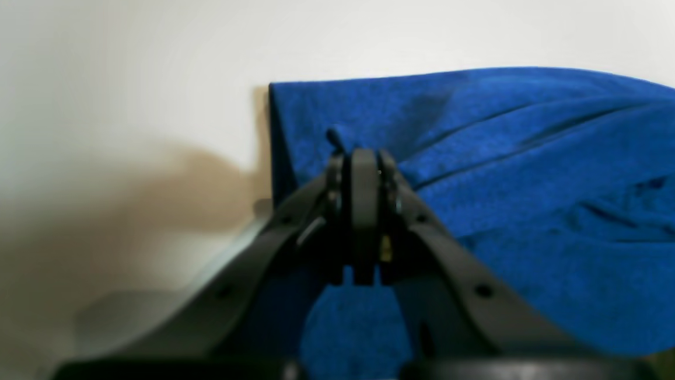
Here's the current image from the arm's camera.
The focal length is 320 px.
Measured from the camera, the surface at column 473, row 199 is 18.8 cm away.
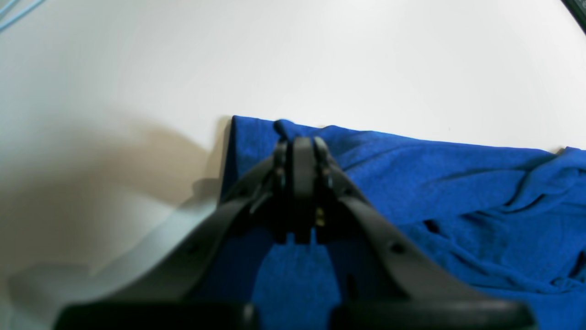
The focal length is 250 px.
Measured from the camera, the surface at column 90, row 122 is 16.3 cm away.
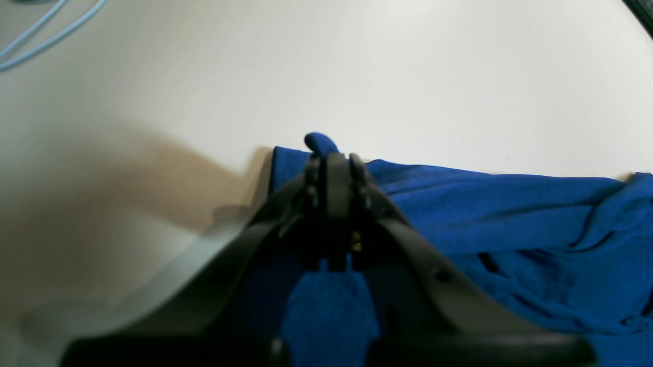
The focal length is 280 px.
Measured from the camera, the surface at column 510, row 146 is 25.0 cm away.
